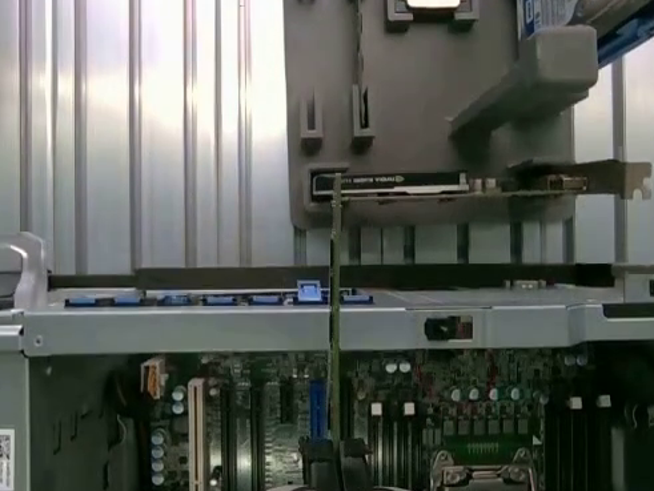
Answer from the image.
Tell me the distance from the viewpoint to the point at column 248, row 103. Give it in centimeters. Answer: That's 38.1 centimeters.
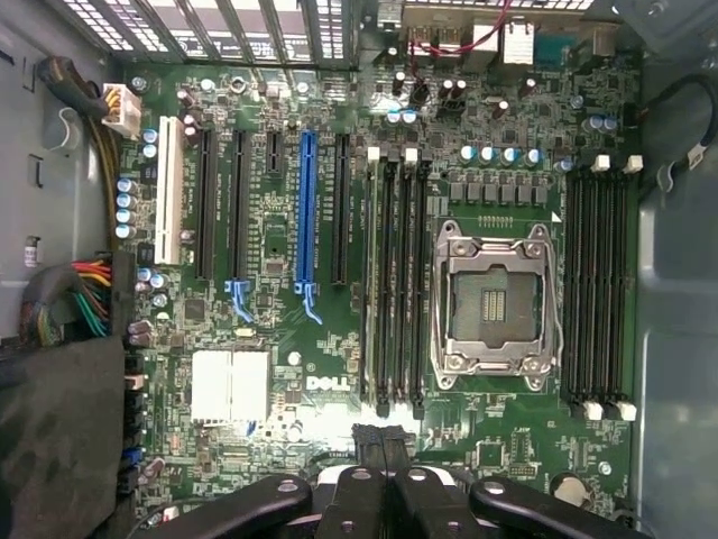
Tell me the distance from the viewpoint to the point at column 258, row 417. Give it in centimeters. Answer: That's 26.1 centimeters.
